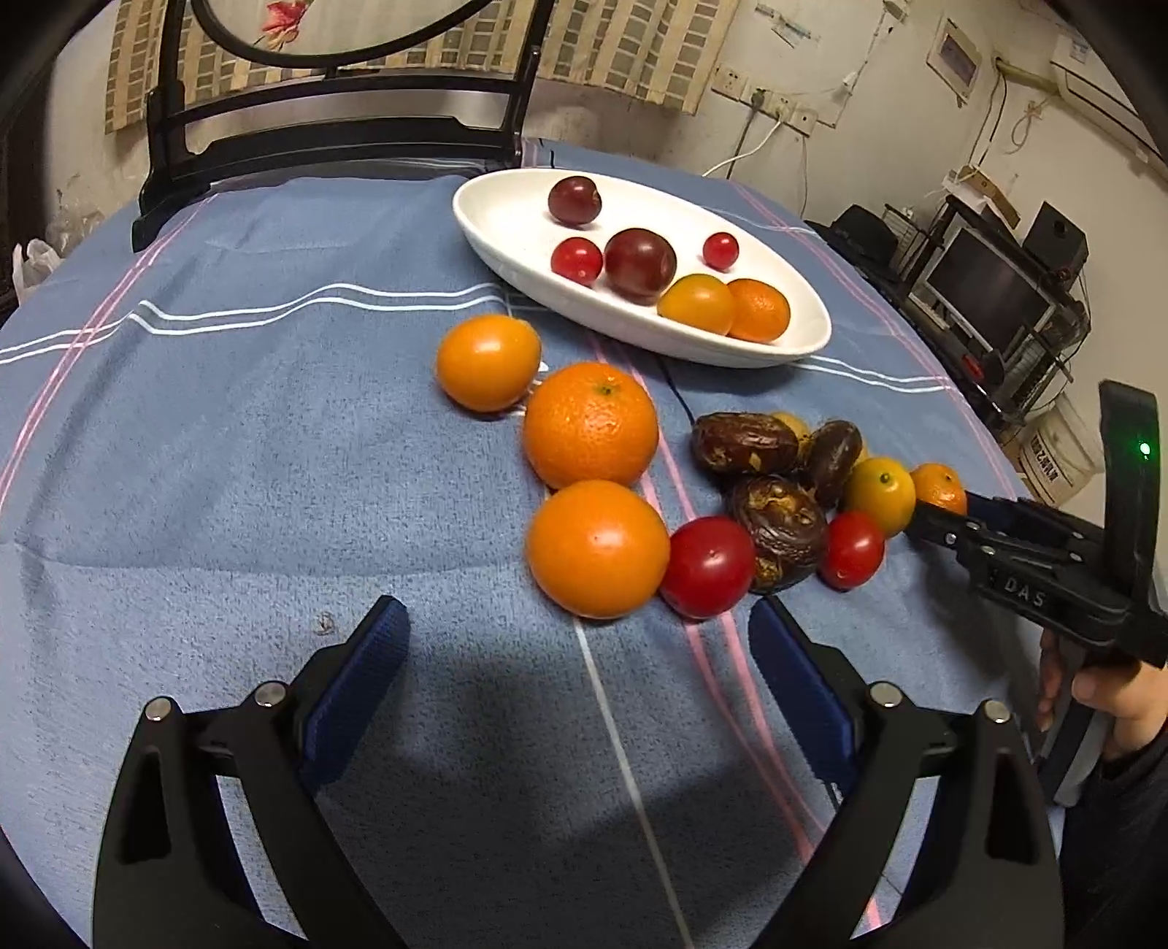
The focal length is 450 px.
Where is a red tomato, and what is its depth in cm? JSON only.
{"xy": [709, 568], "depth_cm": 12.3}
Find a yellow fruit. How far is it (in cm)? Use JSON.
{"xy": [880, 495], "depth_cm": 15.8}
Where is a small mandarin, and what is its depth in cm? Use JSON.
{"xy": [761, 311], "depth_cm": 21.9}
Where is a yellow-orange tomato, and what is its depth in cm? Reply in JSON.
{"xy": [698, 304], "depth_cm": 20.3}
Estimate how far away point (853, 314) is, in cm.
36.6
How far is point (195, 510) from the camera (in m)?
0.109
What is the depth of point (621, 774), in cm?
10.1
